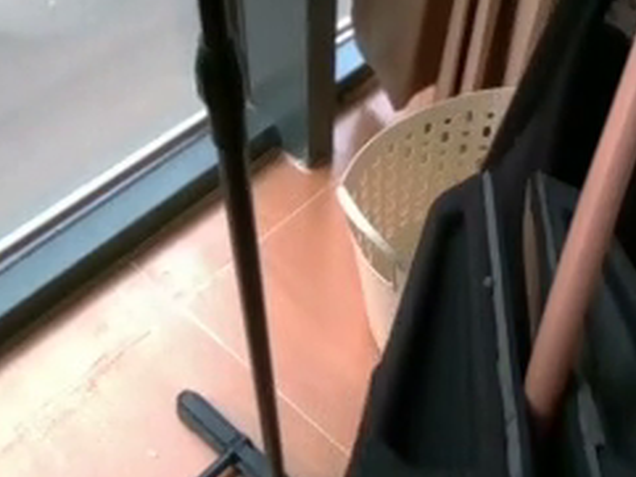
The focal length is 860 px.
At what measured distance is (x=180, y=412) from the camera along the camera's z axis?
1.311m

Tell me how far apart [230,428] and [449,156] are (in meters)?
0.514

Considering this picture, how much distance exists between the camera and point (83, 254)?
1.406 meters

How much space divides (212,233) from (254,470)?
0.447 meters

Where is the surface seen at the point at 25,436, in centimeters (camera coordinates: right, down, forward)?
(-41.3, 28.6, 130.2)

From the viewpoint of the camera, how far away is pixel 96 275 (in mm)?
1456

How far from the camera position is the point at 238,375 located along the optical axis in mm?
1353

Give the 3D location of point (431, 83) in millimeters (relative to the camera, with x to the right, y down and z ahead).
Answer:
(216, -291, 1589)

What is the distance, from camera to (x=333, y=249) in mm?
1497

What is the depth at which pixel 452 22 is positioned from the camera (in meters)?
1.434

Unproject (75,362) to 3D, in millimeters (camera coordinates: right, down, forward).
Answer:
(-362, 190, 1373)

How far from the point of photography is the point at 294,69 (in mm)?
1407

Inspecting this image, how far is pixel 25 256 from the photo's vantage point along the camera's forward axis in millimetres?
1401

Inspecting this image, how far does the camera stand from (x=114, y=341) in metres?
1.393
